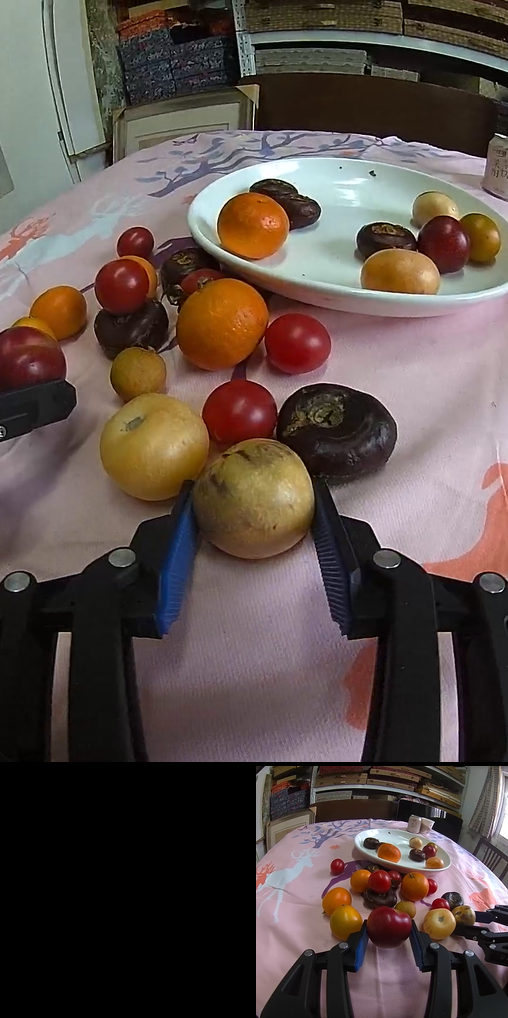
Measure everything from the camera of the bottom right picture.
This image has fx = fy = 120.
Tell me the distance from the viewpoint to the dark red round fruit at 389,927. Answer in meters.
0.092 m
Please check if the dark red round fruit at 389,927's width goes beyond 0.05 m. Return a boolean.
false
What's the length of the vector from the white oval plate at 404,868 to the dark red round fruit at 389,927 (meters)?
0.131 m
